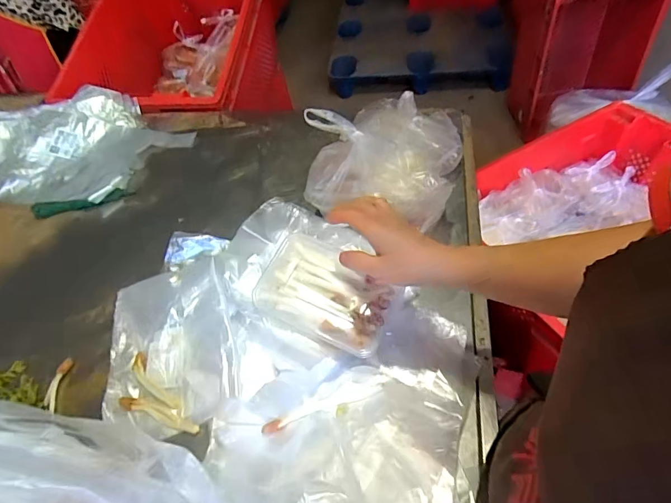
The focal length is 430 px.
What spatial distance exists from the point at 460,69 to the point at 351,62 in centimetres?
53.6

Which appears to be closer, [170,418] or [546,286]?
[546,286]

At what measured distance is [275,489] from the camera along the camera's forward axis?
1.307 ft

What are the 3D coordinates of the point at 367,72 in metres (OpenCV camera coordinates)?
(0.157, -0.877, 2.089)

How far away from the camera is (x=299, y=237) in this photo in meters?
0.57

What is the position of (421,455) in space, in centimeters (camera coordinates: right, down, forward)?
(8.1, 19.3, 40.4)

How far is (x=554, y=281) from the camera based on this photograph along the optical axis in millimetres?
379

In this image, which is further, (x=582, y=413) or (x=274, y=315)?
(x=274, y=315)

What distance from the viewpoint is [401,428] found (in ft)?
1.41

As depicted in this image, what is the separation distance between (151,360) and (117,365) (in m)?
0.05

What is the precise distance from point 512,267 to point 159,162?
0.66 metres

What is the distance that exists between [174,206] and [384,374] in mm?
442

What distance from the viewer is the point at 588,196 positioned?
103.0 cm

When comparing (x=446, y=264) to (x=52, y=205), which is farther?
(x=52, y=205)

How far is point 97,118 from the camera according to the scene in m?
0.86

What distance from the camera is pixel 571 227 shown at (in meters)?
0.98

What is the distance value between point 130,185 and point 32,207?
164 millimetres

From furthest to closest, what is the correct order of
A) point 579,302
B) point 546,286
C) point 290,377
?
point 290,377 > point 546,286 > point 579,302

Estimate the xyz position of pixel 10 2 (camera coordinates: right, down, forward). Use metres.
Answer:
(-0.801, -0.614, 1.052)

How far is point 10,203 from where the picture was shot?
756 mm

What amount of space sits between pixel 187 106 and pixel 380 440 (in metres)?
0.79

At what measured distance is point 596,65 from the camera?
5.838 feet

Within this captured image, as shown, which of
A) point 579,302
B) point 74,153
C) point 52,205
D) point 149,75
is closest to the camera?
point 579,302
